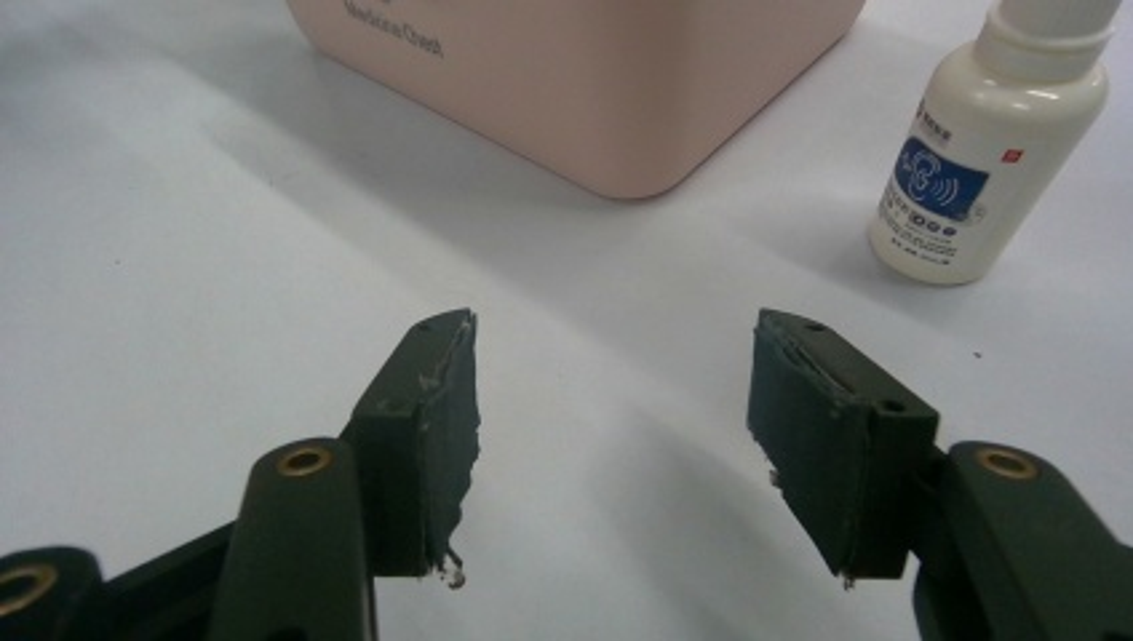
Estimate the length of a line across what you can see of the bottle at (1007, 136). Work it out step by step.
True size: about 3.2 cm
Edges: (930, 81), (1056, 171)
Size in pixels = sqrt((1056 - 930)^2 + (171 - 81)^2) = 155 px
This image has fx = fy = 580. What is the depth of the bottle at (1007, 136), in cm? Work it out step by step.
Distance from the camera = focal length * true size / size in pixels = 580 * 3.2 / 155 = 12.0 cm
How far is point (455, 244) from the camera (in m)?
0.18
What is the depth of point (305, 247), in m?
0.19
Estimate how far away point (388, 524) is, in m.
0.07
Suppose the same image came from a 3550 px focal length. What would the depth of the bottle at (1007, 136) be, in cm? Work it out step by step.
Distance from the camera = focal length * true size / size in pixels = 3550 * 3.2 / 155 = 73.3 cm
